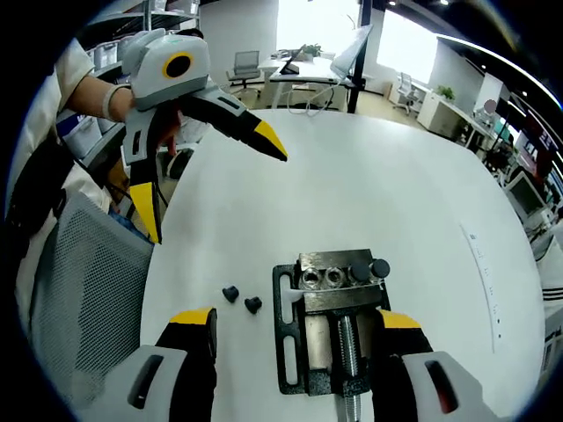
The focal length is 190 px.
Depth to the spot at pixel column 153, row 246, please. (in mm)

235 millimetres

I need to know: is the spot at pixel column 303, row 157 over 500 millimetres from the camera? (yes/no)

no

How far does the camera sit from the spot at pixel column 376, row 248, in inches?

9.4 inches

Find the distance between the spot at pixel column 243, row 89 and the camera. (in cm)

283.0 centimetres

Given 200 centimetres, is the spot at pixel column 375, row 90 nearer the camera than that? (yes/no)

no

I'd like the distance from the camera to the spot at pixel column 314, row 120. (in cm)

45.9 centimetres

